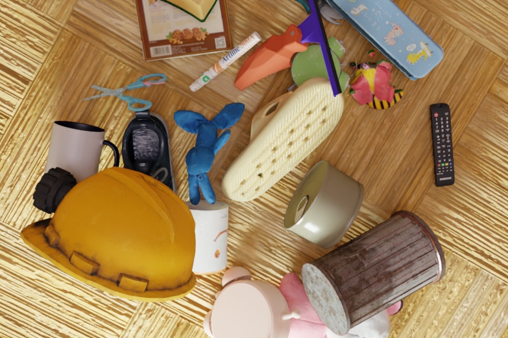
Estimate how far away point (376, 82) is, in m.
0.966
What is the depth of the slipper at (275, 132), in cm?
97.2
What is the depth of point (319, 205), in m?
0.928
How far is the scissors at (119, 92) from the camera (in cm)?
93.5
